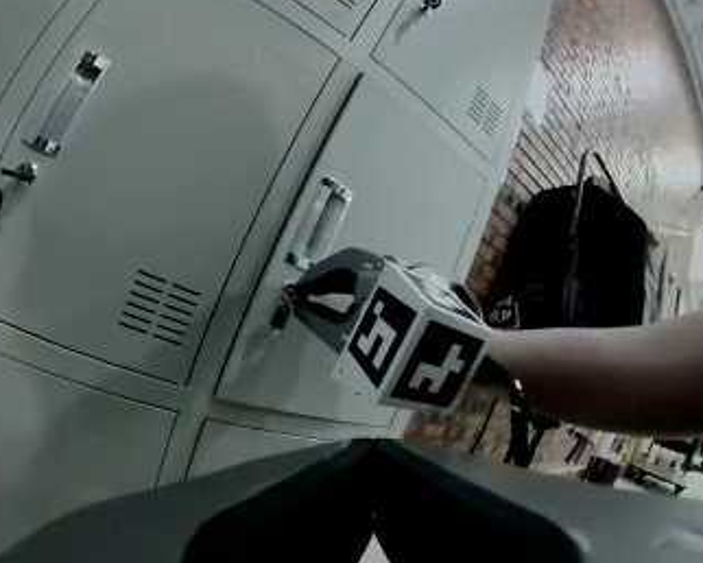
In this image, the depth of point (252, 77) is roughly 31.5 cm.
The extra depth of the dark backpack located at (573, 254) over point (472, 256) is 56.7 cm.
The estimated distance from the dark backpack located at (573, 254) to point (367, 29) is 107.9 cm.
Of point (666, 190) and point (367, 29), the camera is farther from point (666, 190).
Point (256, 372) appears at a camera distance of 35.7 cm.
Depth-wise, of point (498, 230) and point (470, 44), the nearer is point (470, 44).
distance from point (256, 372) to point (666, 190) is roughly 412.4 cm
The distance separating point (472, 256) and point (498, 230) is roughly 84.4 cm.
